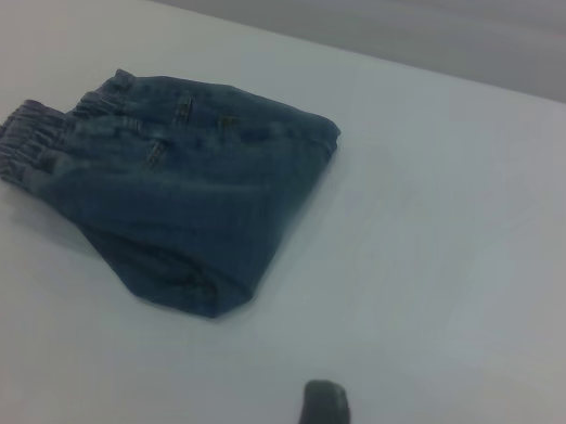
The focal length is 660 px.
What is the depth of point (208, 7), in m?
0.88
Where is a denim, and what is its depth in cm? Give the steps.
Position in the image: (182, 177)
Opposite edges: (67, 114), (282, 236)
Size in pixels = √((282 − 67)² + (236 − 114)²) = 247 px
True size ≈ 23.0 cm
Distance = focal length × true size / size in pixels = 660 × 23.0 / 247 = 61.5 cm
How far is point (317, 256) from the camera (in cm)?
57.7
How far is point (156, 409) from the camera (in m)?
0.48
